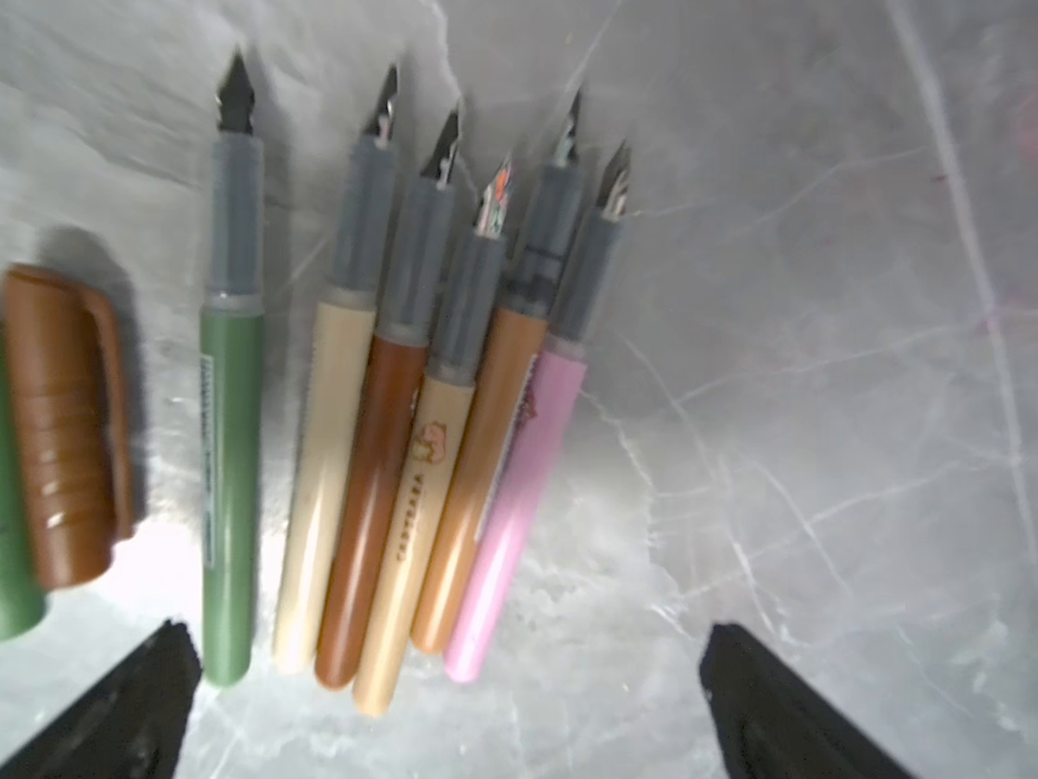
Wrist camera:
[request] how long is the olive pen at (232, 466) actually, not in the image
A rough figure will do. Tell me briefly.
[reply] Taking its longest dimension, the olive pen at (232, 466) measures about 12 centimeters.
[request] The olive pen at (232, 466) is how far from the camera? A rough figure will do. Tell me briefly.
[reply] The range from the camera to the olive pen at (232, 466) is 11 centimeters.
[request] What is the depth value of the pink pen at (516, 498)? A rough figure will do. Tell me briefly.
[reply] The pink pen at (516, 498) lies at roughly 12 centimeters from the camera.
